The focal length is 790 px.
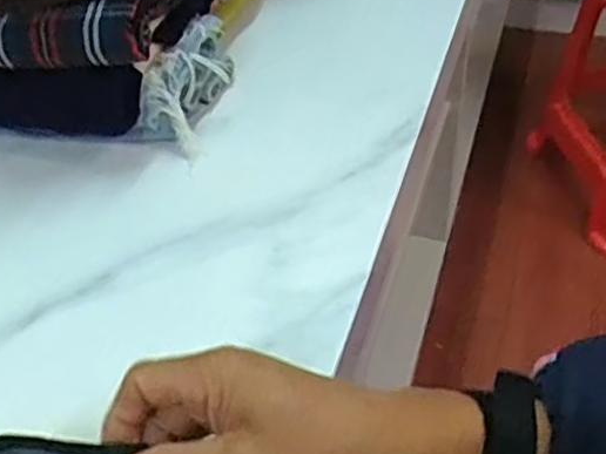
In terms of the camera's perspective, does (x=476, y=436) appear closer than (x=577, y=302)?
Yes

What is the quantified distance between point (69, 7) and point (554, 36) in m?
2.019

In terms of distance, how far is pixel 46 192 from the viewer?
25.71 inches

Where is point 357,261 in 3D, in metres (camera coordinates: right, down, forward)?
(0.039, 0.024, 0.576)

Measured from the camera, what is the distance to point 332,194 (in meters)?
0.634

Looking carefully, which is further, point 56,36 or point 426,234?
point 426,234

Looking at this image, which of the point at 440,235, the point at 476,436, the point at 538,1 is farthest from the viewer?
the point at 538,1

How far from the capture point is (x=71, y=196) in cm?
65.2

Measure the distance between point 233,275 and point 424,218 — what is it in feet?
3.270

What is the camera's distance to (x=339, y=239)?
59.7cm

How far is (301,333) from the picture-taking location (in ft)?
1.769

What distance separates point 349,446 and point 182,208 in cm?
33.6

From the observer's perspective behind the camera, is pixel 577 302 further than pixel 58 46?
Yes

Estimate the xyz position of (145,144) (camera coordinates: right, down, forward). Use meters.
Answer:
(-0.137, -0.071, 0.680)

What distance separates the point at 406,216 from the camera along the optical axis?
1.515 meters

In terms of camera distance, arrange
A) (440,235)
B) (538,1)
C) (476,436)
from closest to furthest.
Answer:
(476,436), (440,235), (538,1)

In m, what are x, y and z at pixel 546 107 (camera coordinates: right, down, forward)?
(0.531, -0.262, 1.743)

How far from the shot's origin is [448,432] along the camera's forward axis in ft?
1.208

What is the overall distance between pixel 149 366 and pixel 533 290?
1421mm

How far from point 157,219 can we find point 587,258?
1268 millimetres

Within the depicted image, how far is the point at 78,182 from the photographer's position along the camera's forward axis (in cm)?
66.0

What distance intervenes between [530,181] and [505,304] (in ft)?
0.874

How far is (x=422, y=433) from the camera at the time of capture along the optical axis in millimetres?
364
